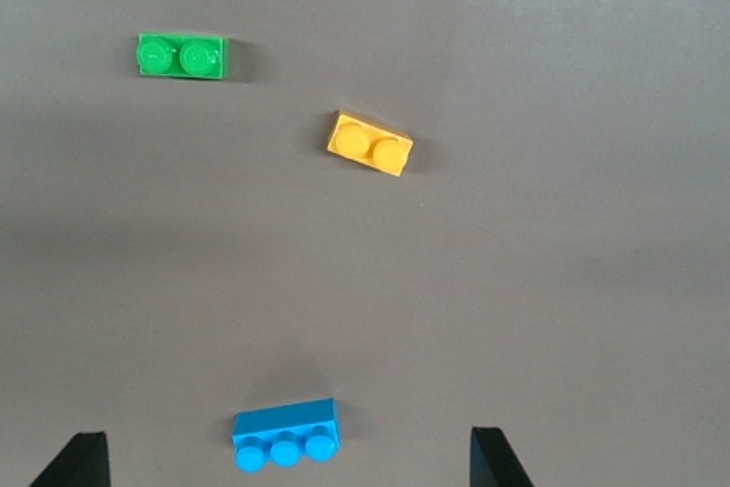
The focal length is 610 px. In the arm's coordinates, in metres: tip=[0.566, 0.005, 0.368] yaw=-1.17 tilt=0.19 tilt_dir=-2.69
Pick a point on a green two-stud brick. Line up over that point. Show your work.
Green two-stud brick: pixel (166, 54)
Going straight down, the gripper lands at: (314, 163)
Error right in the image ≈ -0.106 m
Error up in the image ≈ 0.094 m
Image right, in the arm's axes = (cos(yaw), sin(yaw)) = (cos(-1.17), sin(-1.17)) = (0.390, -0.921)
Image up, in the arm's axes = (-sin(yaw), cos(yaw)) = (0.921, 0.390)
Move = error right × image right + error up × image up = -0.106 × (0.390, -0.921) + 0.094 × (0.921, 0.390) = (0.045, 0.134) m
New position = tip + move = (0.566, 0.005) + (0.045, 0.134) = (0.611, 0.139) m
Length of the move = √(0.045² + 0.134²) = 0.141 m
Lined up before the move (within 0.02 m)? 0.141 ≥ 0.02, so no
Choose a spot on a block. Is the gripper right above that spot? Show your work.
Block: pixel (286, 432)
Going straight down, the gripper lands at: (314, 163)
Error right in the image ≈ -0.030 m
Error up in the image ≈ -0.238 m
Image right, in the arm's axes = (cos(yaw), sin(yaw)) = (cos(-1.17), sin(-1.17)) = (0.390, -0.921)
Image up, in the arm's axes = (-sin(yaw), cos(yaw)) = (0.921, 0.390)
Move = error right × image right + error up × image up = -0.030 × (0.390, -0.921) + (-0.238) × (0.921, 0.390) = (-0.231, -0.065) m
New position = tip + move = (0.566, 0.005) + (-0.231, -0.065) = (0.335, -0.060) m
Length of the move = √((-0.231)² + (-0.065)²) = 0.240 m
Lined up (within 0.02 m)? 0.240 ≥ 0.02, so no
